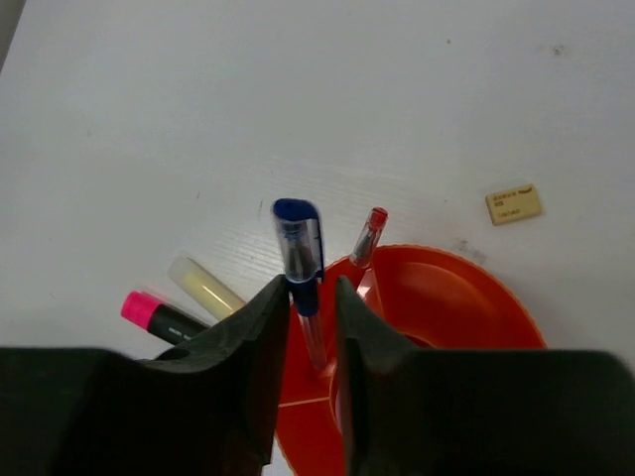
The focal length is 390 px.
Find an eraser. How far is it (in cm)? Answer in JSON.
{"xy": [514, 203], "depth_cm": 27.5}
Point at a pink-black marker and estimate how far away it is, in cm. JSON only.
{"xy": [164, 321], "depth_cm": 33.0}
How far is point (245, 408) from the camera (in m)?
0.08
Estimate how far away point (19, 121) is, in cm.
43.5
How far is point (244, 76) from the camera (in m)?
0.36
